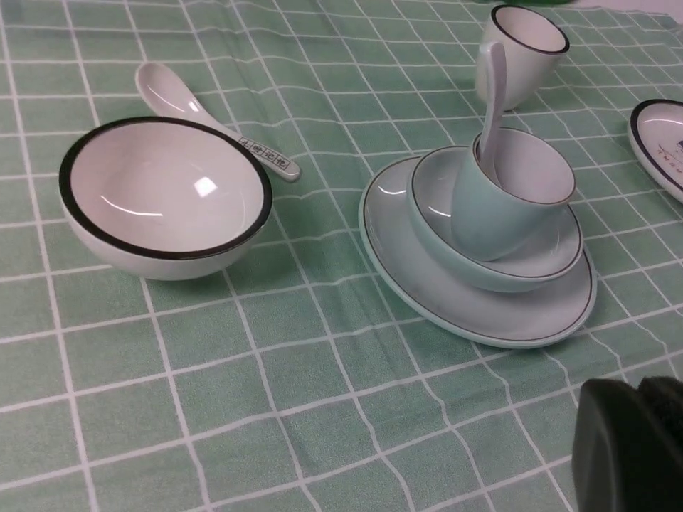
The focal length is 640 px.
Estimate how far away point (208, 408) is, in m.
0.340
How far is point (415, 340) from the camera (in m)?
0.411
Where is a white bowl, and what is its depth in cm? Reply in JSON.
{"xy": [166, 189], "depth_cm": 39.0}
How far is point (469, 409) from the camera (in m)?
0.389
